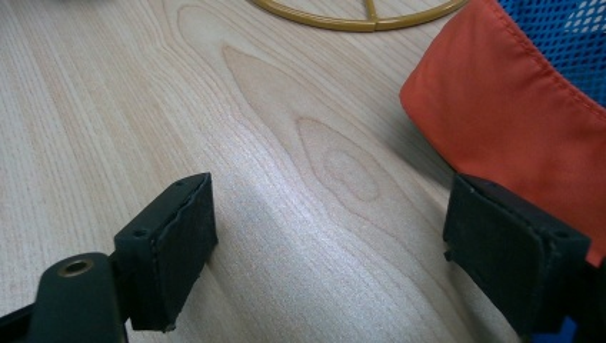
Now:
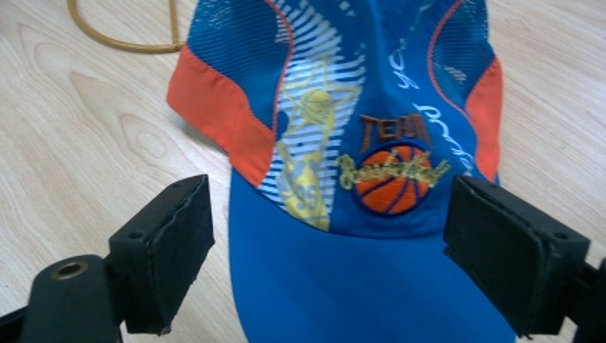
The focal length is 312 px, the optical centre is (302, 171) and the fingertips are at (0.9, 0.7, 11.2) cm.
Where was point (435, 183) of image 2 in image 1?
out of view
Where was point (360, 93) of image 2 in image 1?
out of view
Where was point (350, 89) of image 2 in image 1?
out of view
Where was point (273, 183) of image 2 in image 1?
out of view
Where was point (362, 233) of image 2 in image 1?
out of view
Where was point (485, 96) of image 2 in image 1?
out of view
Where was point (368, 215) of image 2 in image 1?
out of view
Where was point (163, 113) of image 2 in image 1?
[367, 125]
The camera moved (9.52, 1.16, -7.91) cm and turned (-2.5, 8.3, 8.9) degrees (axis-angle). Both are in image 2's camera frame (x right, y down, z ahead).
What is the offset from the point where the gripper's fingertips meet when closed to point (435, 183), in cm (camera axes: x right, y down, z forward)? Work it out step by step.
In image 1: out of view, so can't triangulate
Depth by eye ≈ 12.4 cm
Right of the camera = (x - centre x) · depth / focal length = (435 - 302) · 12.4 / 312 = 5.3 cm
Down from the camera = (y - centre y) · depth / focal length = (183 - 171) · 12.4 / 312 = 0.5 cm
Offset = (right, down, depth) - fingertips = (5.3, 0.5, 12.4) - (0.9, 0.7, 11.2) = (4.4, -0.2, 1.2) cm
Would the fingertips close on that exact spot? maybe
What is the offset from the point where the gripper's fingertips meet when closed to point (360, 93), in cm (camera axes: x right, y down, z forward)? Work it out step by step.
In image 1: out of view, so can't triangulate
Depth by eye ≈ 12.1 cm
Right of the camera = (x - centre x) · depth / focal length = (360 - 302) · 12.1 / 312 = 2.2 cm
Down from the camera = (y - centre y) · depth / focal length = (93 - 171) · 12.1 / 312 = -3.0 cm
Offset = (right, down, depth) - fingertips = (2.2, -3.0, 12.1) - (0.9, 0.7, 11.2) = (1.3, -3.7, 0.9) cm
Would the fingertips close on that exact spot? no
